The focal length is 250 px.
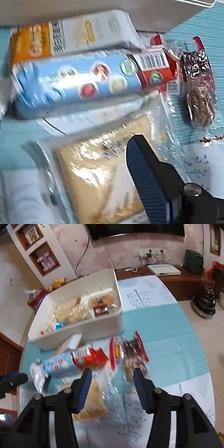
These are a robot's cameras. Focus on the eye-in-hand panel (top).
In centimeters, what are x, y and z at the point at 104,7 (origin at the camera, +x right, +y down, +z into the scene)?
(-0.5, -10.1, 22.9)

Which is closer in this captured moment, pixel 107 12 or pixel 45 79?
pixel 45 79

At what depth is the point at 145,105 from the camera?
0.289 metres

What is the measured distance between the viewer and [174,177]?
92mm

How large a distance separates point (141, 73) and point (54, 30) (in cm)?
9.0

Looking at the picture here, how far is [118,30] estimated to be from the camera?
0.706 feet

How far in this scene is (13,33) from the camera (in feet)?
0.777

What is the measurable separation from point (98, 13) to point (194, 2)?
10.8cm

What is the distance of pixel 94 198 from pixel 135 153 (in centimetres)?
12.6

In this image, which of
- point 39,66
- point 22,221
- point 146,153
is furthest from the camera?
point 22,221

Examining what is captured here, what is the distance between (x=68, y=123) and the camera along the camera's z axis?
24.7 cm

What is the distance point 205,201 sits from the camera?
79mm

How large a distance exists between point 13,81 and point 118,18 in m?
0.116

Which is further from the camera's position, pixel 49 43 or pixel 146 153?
pixel 49 43

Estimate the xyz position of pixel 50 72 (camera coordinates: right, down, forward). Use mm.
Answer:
(-47, -30, 185)

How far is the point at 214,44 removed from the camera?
0.372 m

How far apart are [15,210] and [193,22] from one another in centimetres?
35.2

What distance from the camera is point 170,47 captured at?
1.005 ft

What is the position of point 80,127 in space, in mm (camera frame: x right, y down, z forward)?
(-31, 16, 252)

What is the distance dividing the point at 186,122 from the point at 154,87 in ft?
0.312

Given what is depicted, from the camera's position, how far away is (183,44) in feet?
1.107

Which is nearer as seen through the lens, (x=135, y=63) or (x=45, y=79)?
(x=45, y=79)

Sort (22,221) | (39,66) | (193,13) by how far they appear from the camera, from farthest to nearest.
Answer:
(193,13), (22,221), (39,66)
